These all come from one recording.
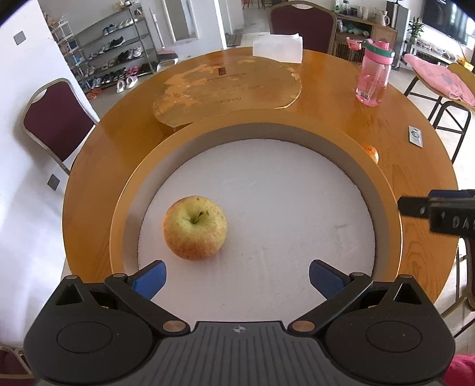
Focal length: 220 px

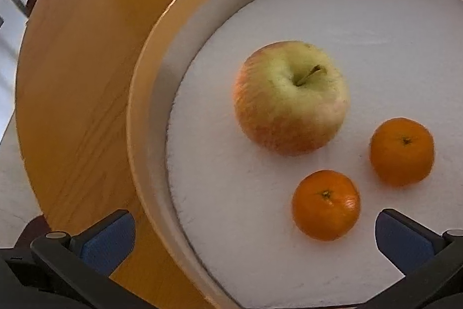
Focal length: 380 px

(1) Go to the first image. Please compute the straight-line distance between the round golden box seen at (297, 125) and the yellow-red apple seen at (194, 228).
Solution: 22.5 cm
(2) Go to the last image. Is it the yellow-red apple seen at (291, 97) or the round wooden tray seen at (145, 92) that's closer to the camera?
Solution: the yellow-red apple
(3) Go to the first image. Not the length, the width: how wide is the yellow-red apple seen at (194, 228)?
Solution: 7.4 cm
